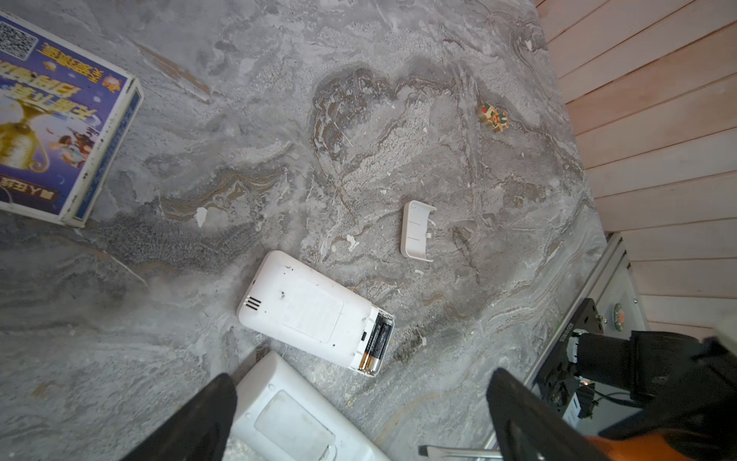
> Is pixel (263, 412) located more distant from the camera compared to pixel (665, 222)? Return a boolean.
false
> distance camera pixel (307, 94)
Answer in millimeters. Just the number.
227
> How much distance separates the camera from the short remote at (303, 307), in millimeters? Just the number.
191
